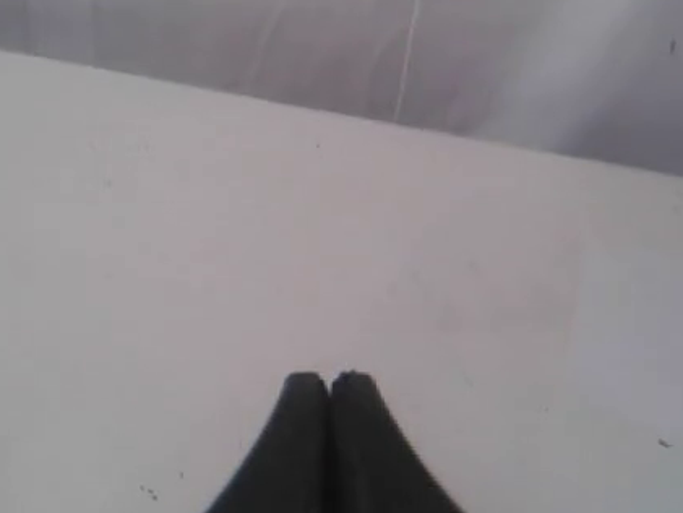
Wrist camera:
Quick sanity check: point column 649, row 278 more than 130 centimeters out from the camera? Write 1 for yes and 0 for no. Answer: 0
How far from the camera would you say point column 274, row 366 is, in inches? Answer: About 15 inches
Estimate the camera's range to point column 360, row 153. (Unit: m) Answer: About 0.68 meters
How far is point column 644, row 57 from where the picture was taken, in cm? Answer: About 75 centimeters
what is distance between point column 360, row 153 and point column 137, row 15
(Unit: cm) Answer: About 25 centimeters
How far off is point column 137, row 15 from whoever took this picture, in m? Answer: About 0.72 meters
